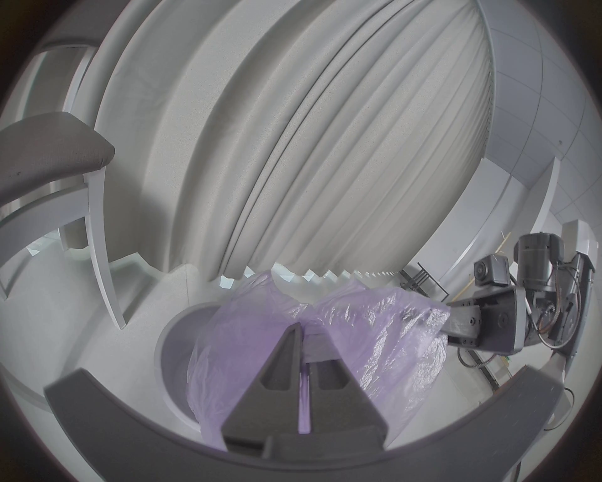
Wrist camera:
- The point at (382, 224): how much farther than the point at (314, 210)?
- Roughly 32.8 centimeters.
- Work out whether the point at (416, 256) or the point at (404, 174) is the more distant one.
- The point at (416, 256).
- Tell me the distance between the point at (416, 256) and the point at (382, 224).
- Roughly 198.4 centimeters.
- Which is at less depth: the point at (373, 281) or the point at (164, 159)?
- The point at (164, 159).
